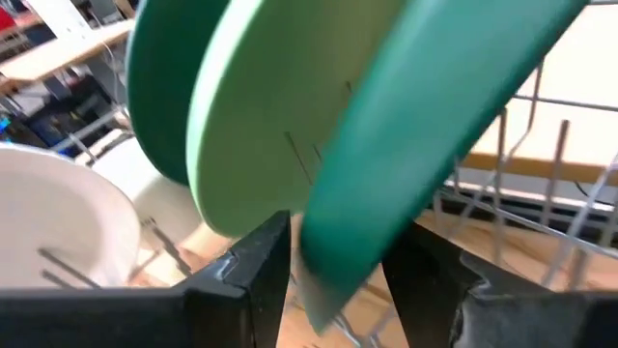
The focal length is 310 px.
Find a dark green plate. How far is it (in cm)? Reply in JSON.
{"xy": [464, 48], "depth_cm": 6.3}
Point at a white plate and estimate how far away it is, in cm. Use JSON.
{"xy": [68, 213], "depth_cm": 24.2}
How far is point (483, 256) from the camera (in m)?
0.264
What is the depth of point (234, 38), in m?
0.114
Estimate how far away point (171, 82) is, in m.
0.216
